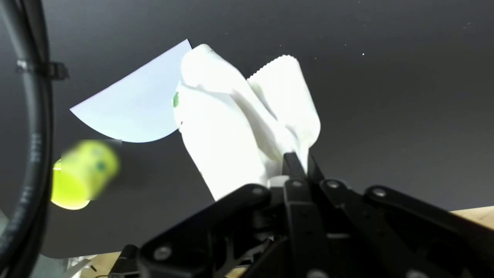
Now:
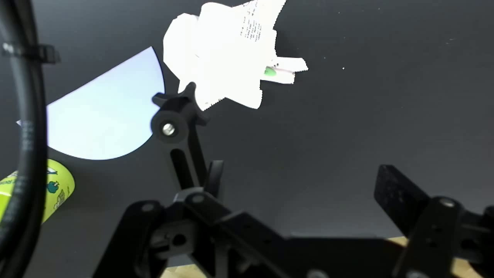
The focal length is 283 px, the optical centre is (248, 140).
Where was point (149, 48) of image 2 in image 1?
[184, 41]
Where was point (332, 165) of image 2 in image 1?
[352, 145]
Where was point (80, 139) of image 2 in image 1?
[124, 124]
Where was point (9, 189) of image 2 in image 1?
[69, 166]
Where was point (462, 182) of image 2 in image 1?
[480, 160]
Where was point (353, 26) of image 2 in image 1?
[372, 13]
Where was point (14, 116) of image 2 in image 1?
[69, 104]
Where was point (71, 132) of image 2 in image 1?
[116, 118]
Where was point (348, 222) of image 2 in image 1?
hidden
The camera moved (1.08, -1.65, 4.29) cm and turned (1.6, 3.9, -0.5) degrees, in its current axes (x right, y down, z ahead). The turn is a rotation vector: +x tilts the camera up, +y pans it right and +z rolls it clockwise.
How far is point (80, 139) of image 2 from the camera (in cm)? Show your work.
Same point in image 1: (124, 124)
Lens distortion: small
With the camera's turn undone = (124, 124) rotated by (-1.6, -3.9, 0.5) degrees = (101, 130)
Shift in x = 101 - 80 = 21 px
Pixels from centre = 101 - 248 = -147 px
Depth = (focal length · move right - pixels from centre · move ahead) / shift = (283 · 1.08 - (-147) · 4.29) / 21 = (305.64 - (-630.63)) / 21 = 936.27 / 21 = 44.6 cm
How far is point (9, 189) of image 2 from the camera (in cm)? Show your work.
Same point in image 1: (69, 166)
Lens distortion: small
With the camera's turn undone = (69, 166) rotated by (-1.6, -3.9, 0.5) degrees = (40, 174)
Shift in x = 40 - 9 = 31 px
Pixels from centre = 40 - 248 = -208 px
Depth = (focal length · move right - pixels from centre · move ahead) / shift = (283 · 1.08 - (-208) · 4.29) / 31 = (305.64 - (-892.32)) / 31 = 1197.96 / 31 = 38.6 cm
